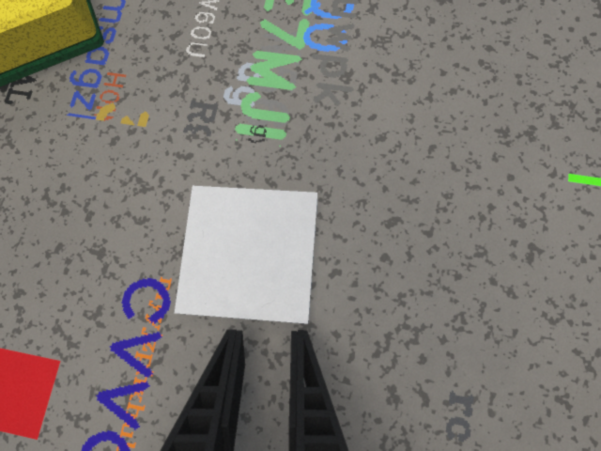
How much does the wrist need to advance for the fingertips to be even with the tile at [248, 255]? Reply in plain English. Roughly 3.0 cm ahead of the tips.
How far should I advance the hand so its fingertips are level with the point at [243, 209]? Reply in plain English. Approx. 4.2 cm.
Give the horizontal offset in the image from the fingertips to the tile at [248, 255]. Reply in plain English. Should be 0.8 cm to the left.
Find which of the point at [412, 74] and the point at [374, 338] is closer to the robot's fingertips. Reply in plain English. Go with the point at [374, 338].
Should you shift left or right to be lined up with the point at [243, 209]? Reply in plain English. Easy: left.
